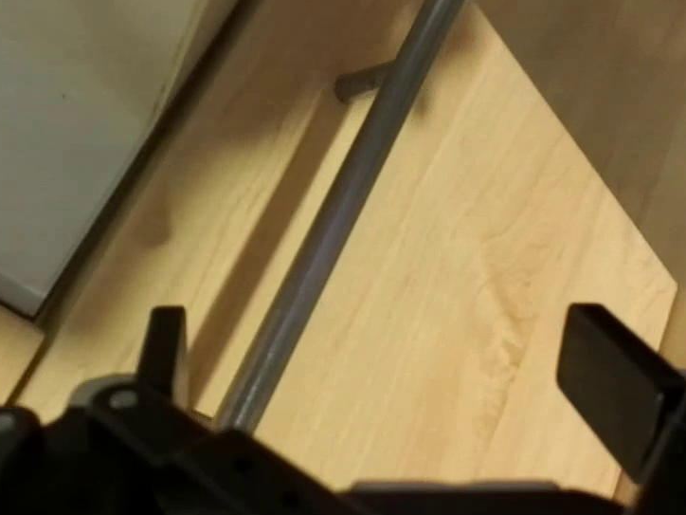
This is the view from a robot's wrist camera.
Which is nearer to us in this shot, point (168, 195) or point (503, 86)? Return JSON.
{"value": "point (168, 195)"}

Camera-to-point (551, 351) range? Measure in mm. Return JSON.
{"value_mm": 338}

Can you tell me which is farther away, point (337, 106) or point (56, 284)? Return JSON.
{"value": "point (337, 106)"}

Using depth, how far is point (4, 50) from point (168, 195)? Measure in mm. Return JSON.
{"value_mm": 61}

